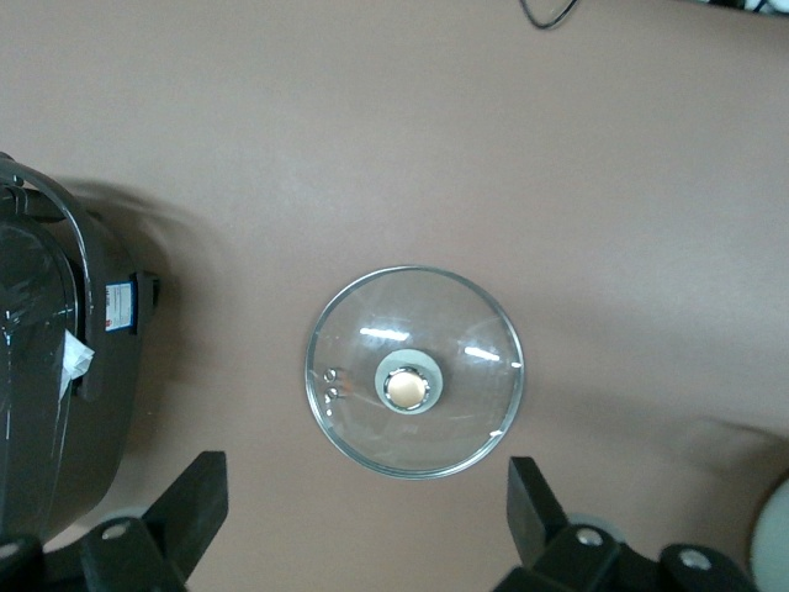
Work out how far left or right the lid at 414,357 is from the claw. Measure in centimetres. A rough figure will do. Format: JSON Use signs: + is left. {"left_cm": -3}
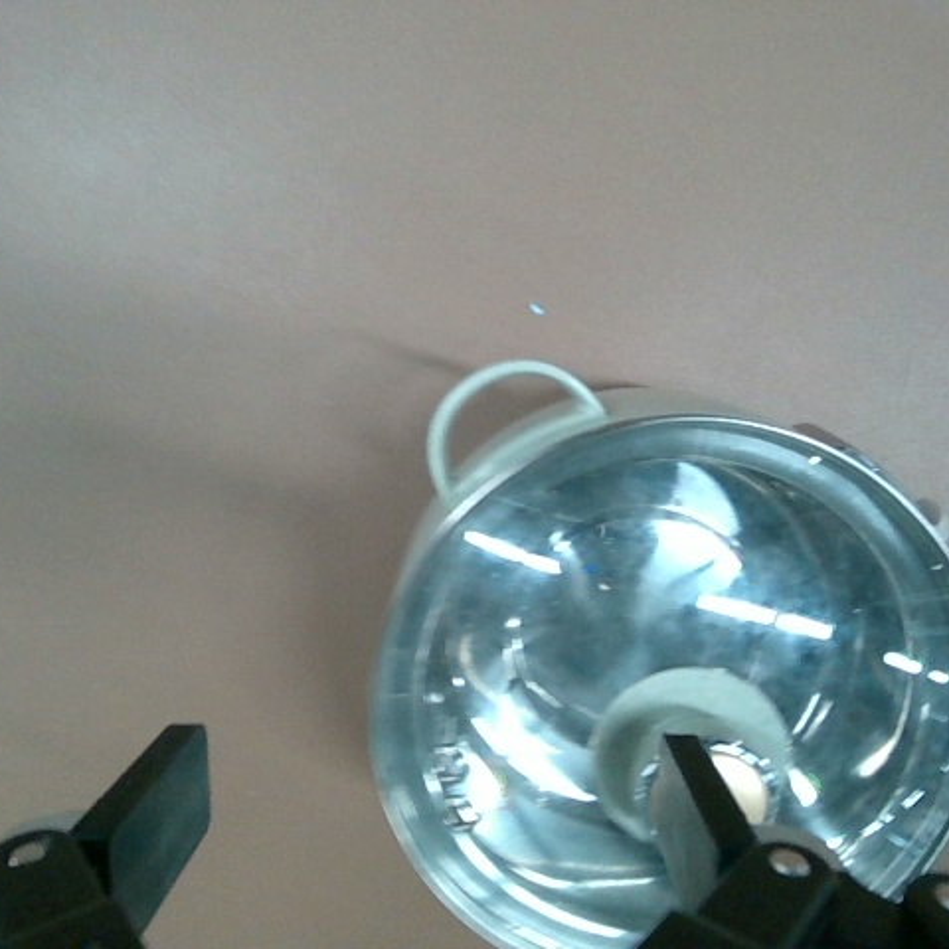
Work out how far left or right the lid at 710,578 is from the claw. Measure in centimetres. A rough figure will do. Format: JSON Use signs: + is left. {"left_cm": -13}
